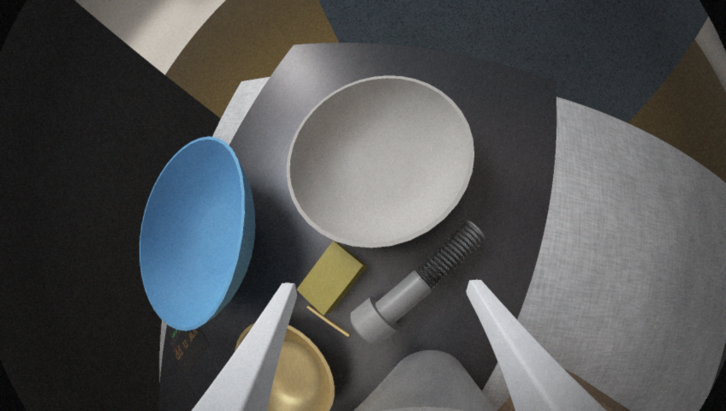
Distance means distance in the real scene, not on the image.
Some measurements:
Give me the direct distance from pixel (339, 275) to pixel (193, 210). About 0.206 m.
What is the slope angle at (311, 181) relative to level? About 51°.
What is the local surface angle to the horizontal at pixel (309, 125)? About 70°.
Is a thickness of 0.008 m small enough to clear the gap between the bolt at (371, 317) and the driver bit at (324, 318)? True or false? True.
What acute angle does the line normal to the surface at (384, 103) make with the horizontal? About 41°.
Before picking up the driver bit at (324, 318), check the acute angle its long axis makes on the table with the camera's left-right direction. About 31°.
